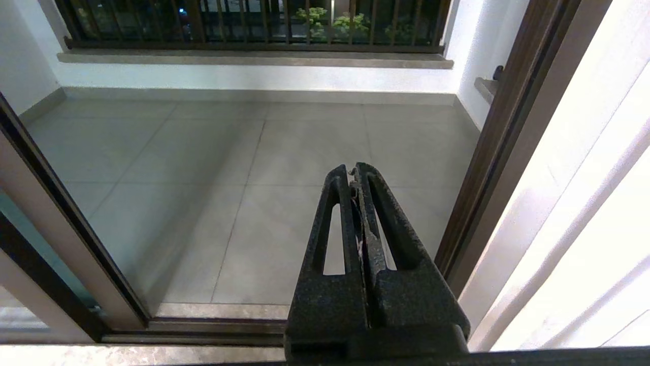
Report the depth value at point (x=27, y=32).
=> 185.4 centimeters.
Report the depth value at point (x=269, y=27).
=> 200.0 centimeters.
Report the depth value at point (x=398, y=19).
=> 192.8 centimeters.
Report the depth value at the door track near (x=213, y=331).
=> 100.9 centimeters.
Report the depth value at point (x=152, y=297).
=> 107.9 centimeters.
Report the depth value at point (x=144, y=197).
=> 137.6 centimeters.
